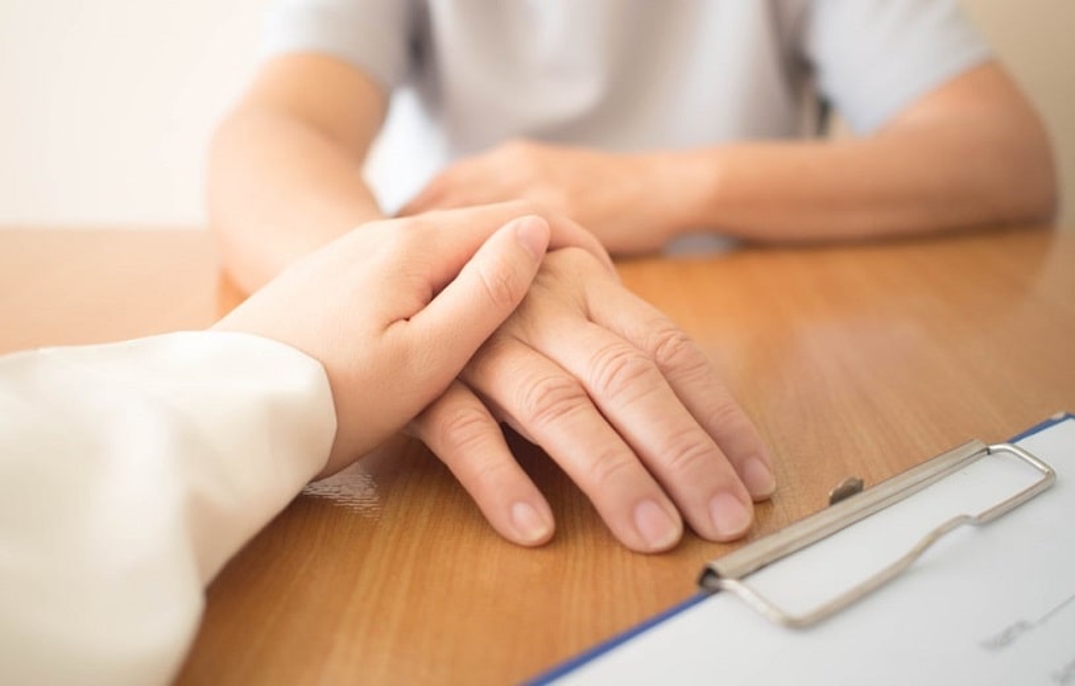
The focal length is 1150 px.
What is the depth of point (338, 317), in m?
0.405
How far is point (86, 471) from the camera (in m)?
0.335
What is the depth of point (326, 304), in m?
0.412
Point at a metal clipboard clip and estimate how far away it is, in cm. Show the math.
Position in the image: (856, 512)
Endpoints: (703, 589), (1038, 459)
Size in pixels = √((1038 - 703)² + (589 - 459)²) = 359 px
Actual size ≈ 10.8 cm
Distance = focal length × actual size / size in pixels = 1150 × 10.8 / 359 = 34.6 cm
